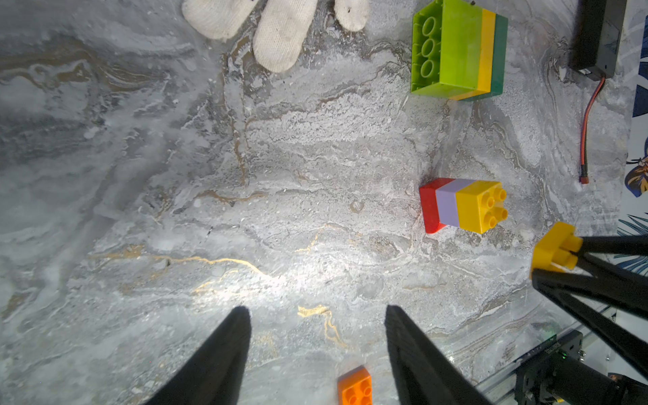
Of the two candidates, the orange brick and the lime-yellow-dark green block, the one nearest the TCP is the orange brick.
